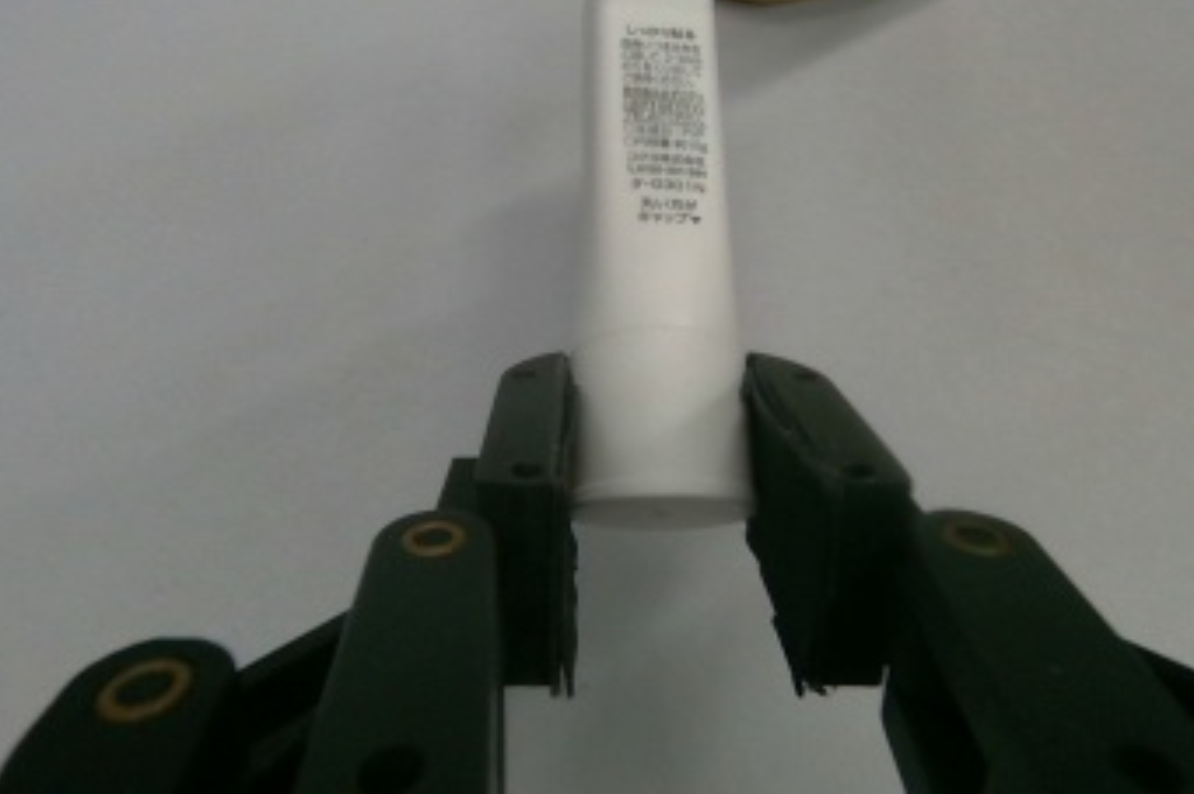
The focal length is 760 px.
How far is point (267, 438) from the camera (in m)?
0.131
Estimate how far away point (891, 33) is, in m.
0.193
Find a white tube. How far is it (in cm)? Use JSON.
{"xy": [653, 218], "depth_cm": 8.7}
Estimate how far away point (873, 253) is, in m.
0.166
